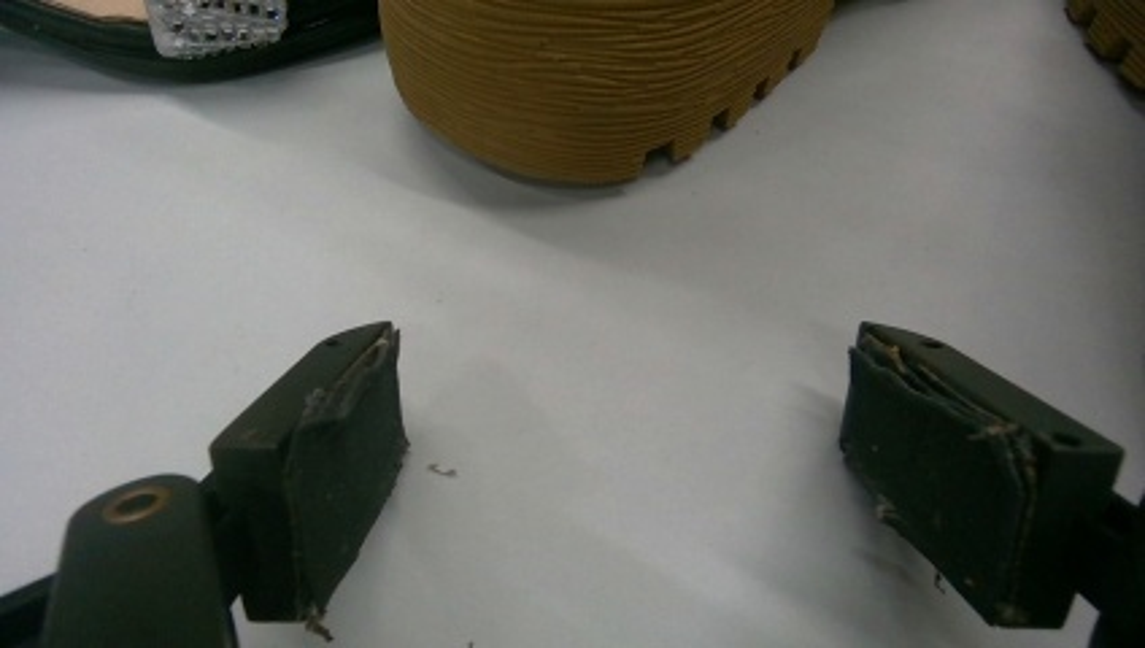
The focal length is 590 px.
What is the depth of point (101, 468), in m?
0.10
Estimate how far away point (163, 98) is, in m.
0.16
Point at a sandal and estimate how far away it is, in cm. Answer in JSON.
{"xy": [174, 39], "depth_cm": 15.2}
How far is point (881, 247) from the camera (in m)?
0.13
